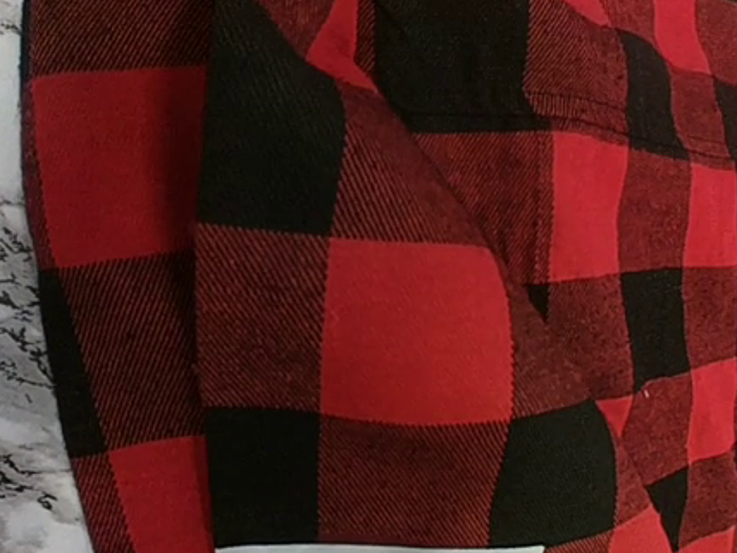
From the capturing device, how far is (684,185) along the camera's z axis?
181 mm

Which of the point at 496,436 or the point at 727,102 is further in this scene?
the point at 727,102

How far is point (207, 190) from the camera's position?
92mm

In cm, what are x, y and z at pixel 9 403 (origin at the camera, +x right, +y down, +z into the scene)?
(-7.8, 2.5, 10.7)

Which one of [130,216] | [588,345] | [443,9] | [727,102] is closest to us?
[130,216]

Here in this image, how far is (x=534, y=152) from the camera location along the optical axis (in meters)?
0.141

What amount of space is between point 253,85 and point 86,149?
0.127ft

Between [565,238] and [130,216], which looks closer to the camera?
[130,216]

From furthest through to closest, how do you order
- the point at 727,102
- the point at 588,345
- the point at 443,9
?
the point at 727,102 → the point at 588,345 → the point at 443,9

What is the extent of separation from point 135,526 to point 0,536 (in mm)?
34

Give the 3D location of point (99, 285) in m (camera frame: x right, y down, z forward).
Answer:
(-0.052, 0.001, 0.104)

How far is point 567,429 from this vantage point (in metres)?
0.120

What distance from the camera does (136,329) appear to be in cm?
10.8

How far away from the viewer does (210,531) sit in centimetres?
11.4

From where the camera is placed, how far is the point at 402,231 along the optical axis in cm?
9.9

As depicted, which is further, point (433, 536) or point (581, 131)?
point (581, 131)

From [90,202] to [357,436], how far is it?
69 mm

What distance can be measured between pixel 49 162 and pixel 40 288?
2.4 cm

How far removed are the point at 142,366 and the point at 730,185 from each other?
0.703 feet

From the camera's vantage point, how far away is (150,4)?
0.346ft

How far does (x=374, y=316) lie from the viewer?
101 mm

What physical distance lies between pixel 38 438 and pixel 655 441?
188 millimetres

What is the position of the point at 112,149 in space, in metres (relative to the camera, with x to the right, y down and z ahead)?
(-0.050, -0.025, 0.105)
